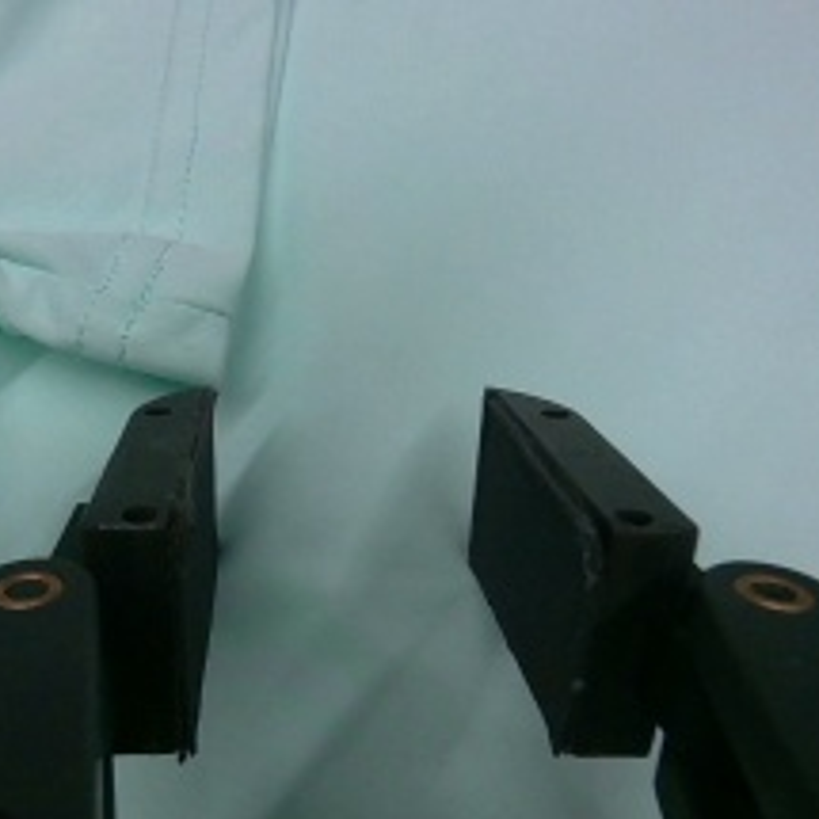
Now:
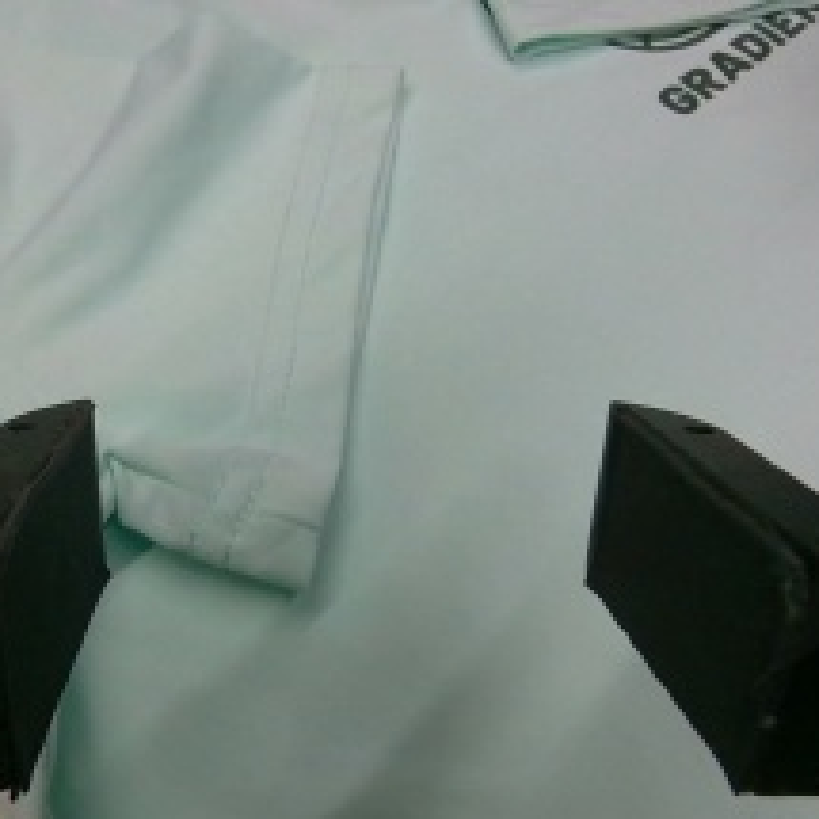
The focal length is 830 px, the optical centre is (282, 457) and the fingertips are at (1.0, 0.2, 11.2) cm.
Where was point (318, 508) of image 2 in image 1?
[228, 292]
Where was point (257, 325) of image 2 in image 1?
[154, 108]
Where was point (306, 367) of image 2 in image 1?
[211, 147]
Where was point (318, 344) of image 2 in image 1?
[223, 124]
